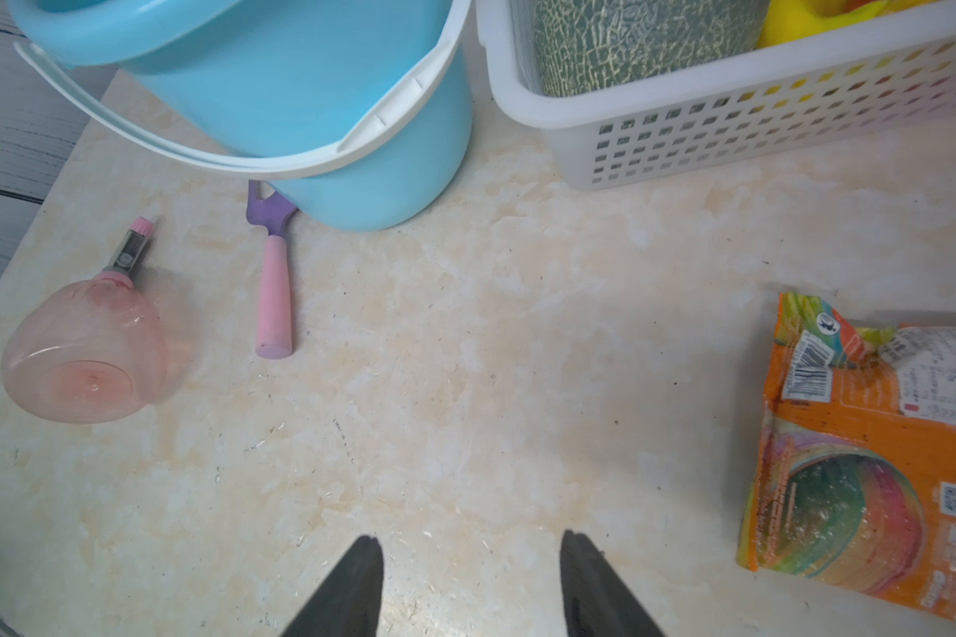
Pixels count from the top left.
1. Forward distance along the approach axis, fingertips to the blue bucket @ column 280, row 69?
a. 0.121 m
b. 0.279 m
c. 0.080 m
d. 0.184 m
a
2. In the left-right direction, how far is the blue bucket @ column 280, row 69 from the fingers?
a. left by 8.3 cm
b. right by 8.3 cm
a
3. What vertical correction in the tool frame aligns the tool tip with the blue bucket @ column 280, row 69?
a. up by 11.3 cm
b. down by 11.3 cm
a
